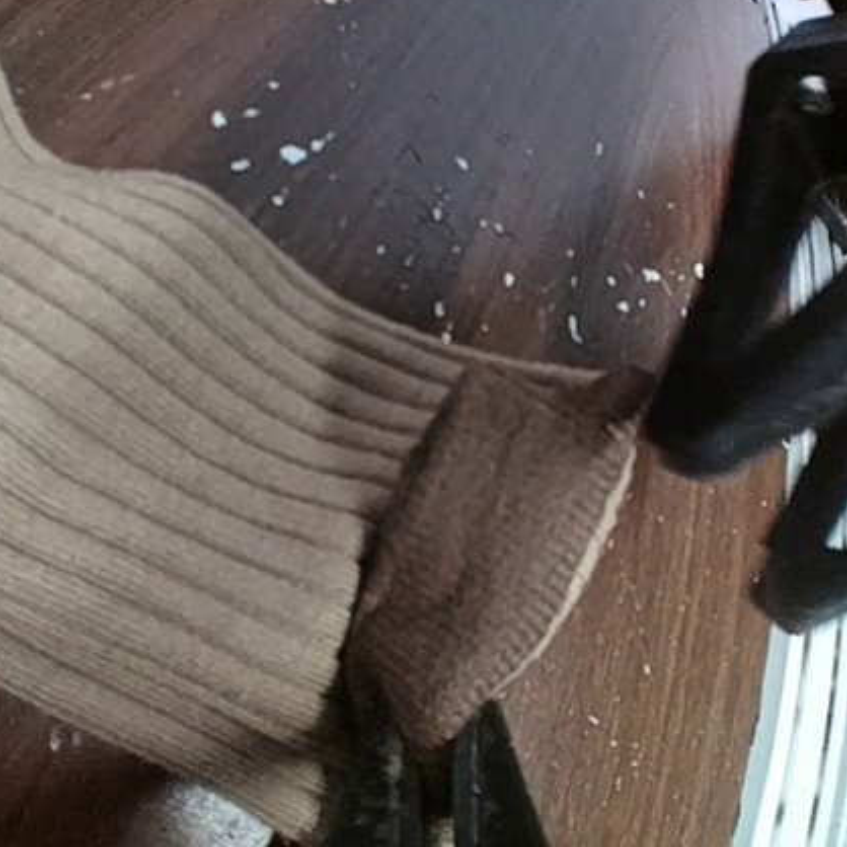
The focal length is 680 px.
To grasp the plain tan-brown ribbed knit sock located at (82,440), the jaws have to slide left.
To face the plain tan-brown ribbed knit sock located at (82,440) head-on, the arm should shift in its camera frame up.
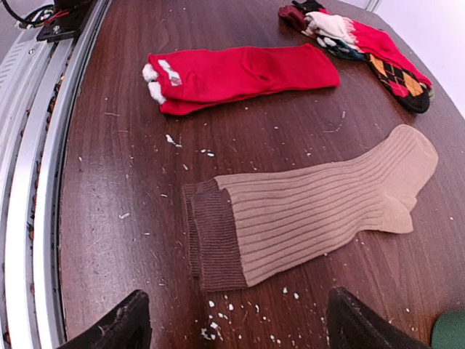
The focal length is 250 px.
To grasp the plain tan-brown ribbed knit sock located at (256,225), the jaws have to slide right.
